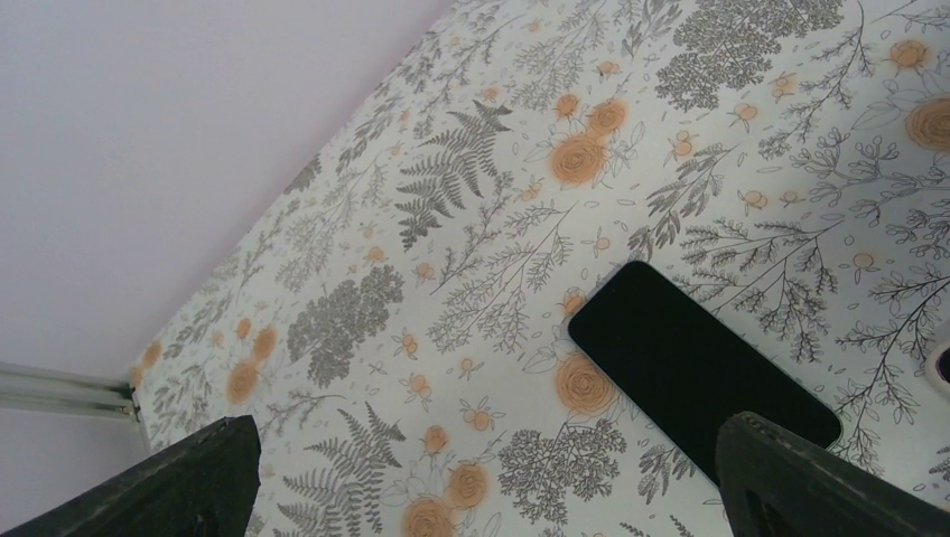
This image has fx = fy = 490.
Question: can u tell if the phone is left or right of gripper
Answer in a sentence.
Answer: That's right.

